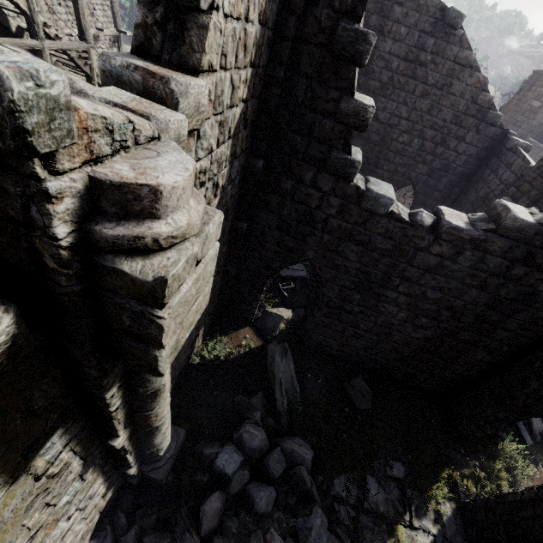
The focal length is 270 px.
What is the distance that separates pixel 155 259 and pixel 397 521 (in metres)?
9.59

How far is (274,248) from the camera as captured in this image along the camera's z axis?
7.57 m

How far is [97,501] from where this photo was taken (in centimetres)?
467

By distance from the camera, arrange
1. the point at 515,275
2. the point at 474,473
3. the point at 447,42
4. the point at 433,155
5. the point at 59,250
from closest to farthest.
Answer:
the point at 59,250
the point at 515,275
the point at 474,473
the point at 447,42
the point at 433,155

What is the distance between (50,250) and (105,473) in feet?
16.0

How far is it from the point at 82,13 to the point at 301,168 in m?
12.3

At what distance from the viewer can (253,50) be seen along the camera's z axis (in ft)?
12.8

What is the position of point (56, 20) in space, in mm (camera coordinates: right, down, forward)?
(-9497, -11070, 12027)

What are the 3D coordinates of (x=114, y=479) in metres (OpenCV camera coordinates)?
(-2.95, 3.90, 5.14)

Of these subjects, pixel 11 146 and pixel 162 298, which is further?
pixel 162 298

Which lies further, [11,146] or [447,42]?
[447,42]

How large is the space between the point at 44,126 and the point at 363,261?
6.87m

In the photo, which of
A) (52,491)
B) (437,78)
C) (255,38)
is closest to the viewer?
(52,491)

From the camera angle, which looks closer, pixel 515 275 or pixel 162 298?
pixel 162 298

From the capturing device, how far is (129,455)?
4397 mm

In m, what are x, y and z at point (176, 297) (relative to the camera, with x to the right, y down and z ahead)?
(-0.68, 0.18, 1.95)

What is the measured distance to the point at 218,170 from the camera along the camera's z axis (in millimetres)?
4321

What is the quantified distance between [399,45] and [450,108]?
347 centimetres

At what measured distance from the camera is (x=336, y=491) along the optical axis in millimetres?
7392

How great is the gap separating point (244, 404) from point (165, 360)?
6.56 metres

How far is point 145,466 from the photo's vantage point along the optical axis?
217 inches

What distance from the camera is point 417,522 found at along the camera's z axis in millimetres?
7370

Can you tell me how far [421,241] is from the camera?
21.1 ft
